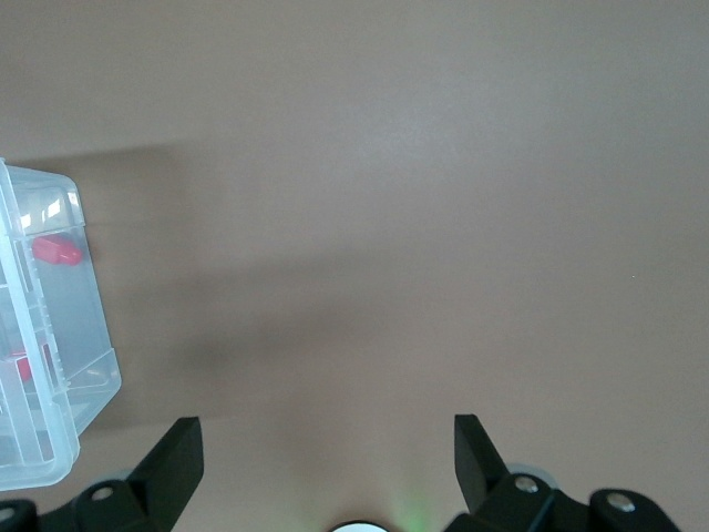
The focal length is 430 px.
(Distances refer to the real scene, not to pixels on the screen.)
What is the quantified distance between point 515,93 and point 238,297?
19.19 inches

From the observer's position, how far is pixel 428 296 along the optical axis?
2.086 feet

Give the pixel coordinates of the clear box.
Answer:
(45, 366)

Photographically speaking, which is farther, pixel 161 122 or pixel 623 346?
pixel 623 346

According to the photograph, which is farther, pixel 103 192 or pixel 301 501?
pixel 301 501

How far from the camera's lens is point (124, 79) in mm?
584

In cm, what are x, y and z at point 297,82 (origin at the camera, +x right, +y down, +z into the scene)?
(-8.2, -25.3, 58.3)

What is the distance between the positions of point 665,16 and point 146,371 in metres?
0.890

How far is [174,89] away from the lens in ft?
1.922

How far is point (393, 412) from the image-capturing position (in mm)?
669

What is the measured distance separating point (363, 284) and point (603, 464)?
0.488 meters

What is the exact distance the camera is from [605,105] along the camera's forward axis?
585 millimetres

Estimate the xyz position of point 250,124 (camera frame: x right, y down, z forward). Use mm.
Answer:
(-148, -199, 594)

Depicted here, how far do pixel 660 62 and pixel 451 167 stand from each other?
0.312 meters

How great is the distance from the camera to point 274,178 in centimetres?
60.7

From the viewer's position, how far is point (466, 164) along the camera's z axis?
60.1 centimetres

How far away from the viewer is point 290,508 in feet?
2.302
